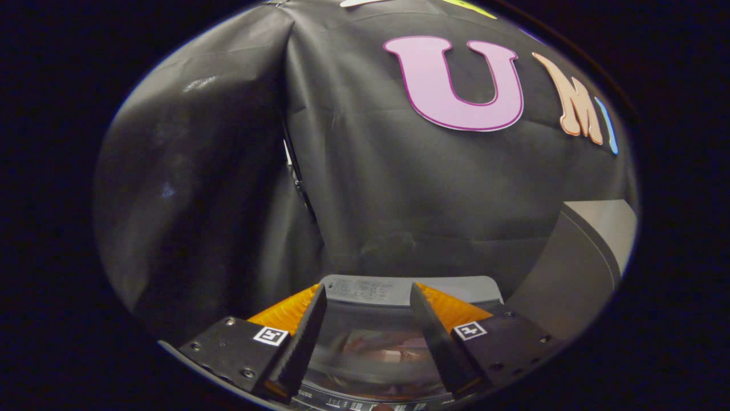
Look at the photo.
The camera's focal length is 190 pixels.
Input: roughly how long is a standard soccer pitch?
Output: a standard soccer pitch is usually about 105 metres long.
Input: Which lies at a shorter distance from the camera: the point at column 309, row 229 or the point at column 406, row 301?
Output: The point at column 406, row 301
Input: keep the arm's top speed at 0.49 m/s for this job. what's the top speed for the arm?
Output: 0.49 m/s
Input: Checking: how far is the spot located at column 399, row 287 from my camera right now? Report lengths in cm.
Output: 29.2 centimeters
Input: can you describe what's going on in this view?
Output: it's a fisheye view looking past two gripper fingers with orange parts and black-and-white markers. behind them is a wrinkled black sheet with colourful letter cutouts on it, and there's a grey-rimmed thing with a dark, shiny middle between the fingers. a pale, boxy object sits off to the right.
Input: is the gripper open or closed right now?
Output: it's open
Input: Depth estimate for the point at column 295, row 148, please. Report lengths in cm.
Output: 26.7 centimeters
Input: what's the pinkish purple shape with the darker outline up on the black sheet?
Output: it's a big cutout of the letter u.
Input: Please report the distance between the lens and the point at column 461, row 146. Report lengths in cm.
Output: 22.8 centimeters
